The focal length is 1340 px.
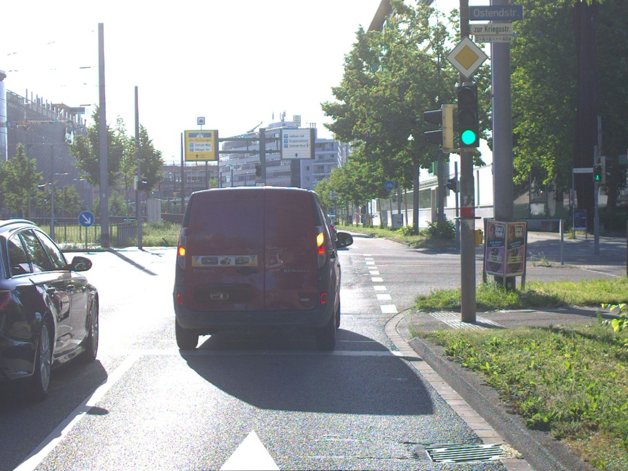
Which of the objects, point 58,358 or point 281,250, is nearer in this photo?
point 58,358

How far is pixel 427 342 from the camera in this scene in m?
14.7

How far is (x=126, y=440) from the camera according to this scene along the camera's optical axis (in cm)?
897

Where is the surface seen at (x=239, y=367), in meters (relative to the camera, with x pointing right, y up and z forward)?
(-0.74, -1.29, 13.29)

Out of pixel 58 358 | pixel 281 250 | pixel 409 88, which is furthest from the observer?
pixel 409 88

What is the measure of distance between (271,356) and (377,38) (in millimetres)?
54587

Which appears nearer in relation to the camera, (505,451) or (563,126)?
(505,451)

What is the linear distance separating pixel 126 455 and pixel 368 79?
5092cm

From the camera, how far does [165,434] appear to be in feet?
30.3

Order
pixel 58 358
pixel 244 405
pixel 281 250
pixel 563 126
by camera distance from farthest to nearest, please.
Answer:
pixel 563 126 > pixel 281 250 > pixel 58 358 > pixel 244 405

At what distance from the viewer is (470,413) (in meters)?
10.3

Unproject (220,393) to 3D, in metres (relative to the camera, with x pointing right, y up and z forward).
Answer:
(-0.79, -1.32, 11.30)

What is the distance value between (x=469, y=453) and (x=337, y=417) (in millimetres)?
1595

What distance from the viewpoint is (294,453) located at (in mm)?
8528

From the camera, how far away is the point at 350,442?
8.89m

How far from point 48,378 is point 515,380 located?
3663mm

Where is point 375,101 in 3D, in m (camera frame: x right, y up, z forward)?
(2.57, 5.65, 56.88)

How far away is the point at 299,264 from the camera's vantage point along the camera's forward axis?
13.8 m

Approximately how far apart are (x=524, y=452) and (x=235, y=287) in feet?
19.0

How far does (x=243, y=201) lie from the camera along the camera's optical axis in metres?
13.9

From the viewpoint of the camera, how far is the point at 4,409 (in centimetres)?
971

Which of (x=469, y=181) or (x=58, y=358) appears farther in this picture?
(x=469, y=181)

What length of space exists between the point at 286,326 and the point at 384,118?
45344mm
